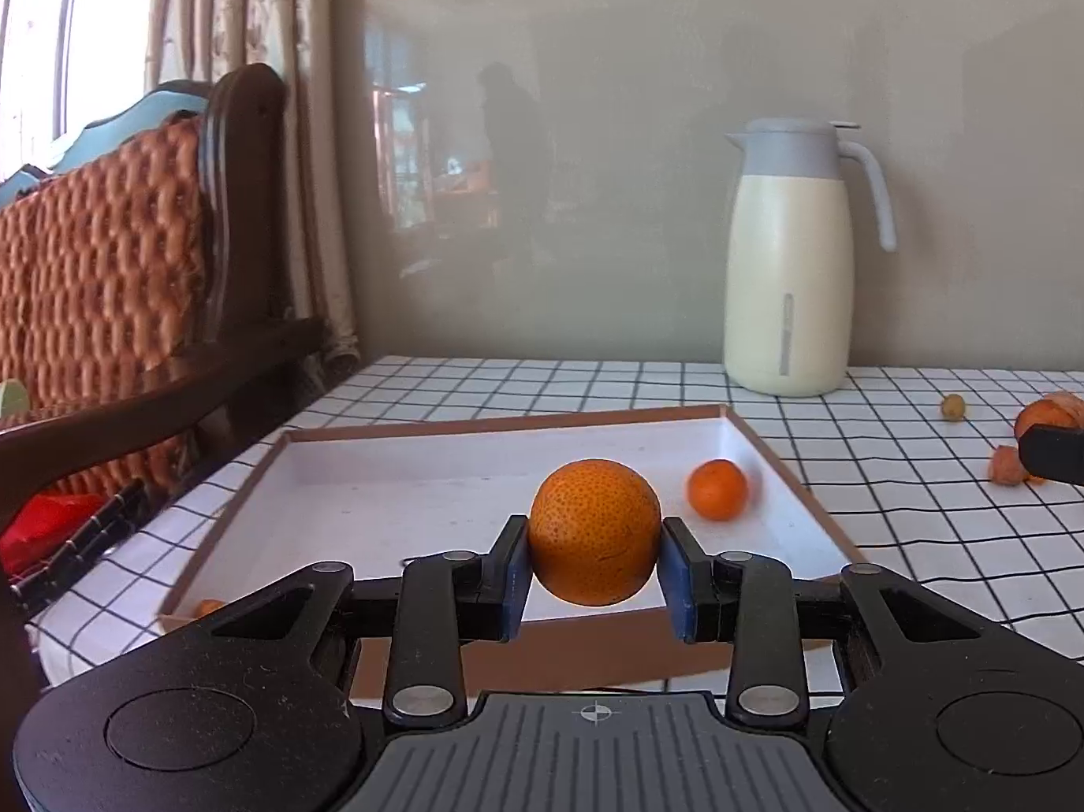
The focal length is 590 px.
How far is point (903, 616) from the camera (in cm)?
8.1
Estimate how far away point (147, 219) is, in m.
0.565
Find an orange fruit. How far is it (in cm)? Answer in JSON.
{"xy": [594, 521], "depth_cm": 13.5}
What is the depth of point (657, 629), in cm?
23.4
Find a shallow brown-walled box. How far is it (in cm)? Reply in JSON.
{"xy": [362, 497], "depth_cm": 40.1}
